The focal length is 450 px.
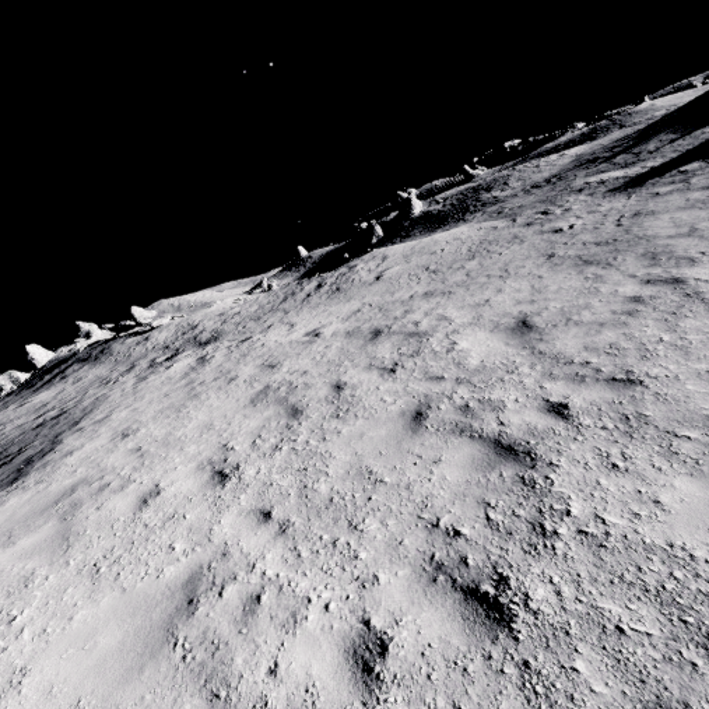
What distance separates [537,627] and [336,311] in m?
15.9

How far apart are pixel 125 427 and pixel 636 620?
999 cm

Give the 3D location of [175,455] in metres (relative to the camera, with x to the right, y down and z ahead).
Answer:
(-3.16, 1.77, 7.60)

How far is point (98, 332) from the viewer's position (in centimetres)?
5486

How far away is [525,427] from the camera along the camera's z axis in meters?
6.01

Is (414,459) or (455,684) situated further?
(414,459)

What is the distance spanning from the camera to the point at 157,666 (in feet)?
12.1

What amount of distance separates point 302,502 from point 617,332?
6014 mm

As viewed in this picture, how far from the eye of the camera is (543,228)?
750 inches

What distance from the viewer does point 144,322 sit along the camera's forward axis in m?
32.3

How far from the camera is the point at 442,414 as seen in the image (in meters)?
6.87

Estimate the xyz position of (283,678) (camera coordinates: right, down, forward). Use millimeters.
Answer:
(-571, 2567, 3426)

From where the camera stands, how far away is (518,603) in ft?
12.0

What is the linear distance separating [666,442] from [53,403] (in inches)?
853

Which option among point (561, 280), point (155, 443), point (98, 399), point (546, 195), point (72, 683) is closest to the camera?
point (72, 683)

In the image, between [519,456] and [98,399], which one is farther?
[98,399]

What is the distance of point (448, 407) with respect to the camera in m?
7.05

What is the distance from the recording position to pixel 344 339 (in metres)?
13.1

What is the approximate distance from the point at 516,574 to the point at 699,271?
8.09 m

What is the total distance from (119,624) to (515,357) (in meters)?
7.12

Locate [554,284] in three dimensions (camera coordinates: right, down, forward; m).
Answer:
(4.90, -1.71, 11.49)

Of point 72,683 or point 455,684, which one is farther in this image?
point 72,683

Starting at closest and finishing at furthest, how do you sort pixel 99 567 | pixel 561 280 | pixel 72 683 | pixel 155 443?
pixel 72 683 → pixel 99 567 → pixel 155 443 → pixel 561 280
